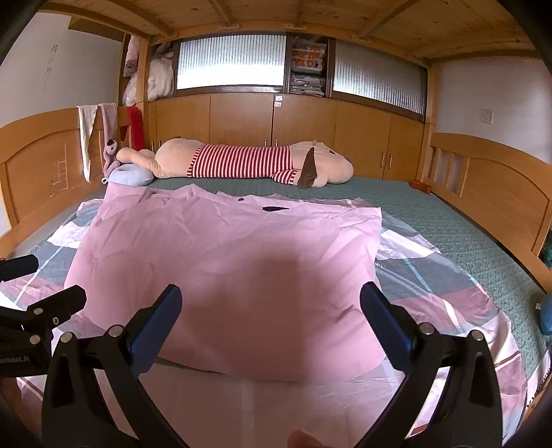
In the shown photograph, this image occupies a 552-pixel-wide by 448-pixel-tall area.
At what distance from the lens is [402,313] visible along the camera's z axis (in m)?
0.071

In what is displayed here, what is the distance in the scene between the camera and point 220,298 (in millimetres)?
229

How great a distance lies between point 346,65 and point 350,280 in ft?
4.440

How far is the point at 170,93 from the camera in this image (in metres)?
1.078

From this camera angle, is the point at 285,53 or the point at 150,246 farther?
the point at 285,53

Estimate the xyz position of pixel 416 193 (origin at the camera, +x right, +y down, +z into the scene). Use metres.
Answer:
(0.873, -0.189, 1.065)

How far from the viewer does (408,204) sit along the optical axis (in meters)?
0.886

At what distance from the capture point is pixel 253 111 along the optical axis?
1.117 m

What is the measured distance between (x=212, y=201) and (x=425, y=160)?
57.35 inches

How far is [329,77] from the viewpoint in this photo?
40.99 inches

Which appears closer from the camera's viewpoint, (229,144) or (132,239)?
(132,239)

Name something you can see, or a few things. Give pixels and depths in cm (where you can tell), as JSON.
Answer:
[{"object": "bed", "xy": [459, 238]}, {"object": "pink cloth", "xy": [109, 121], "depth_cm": 73.4}]

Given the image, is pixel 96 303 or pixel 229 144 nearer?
pixel 96 303

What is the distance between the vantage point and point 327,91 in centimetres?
109.1

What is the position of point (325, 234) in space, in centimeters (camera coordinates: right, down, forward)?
(7.5, 1.4, 29.5)

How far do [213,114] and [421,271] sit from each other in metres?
1.268

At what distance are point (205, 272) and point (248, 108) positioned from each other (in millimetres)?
1139

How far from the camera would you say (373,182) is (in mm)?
1165
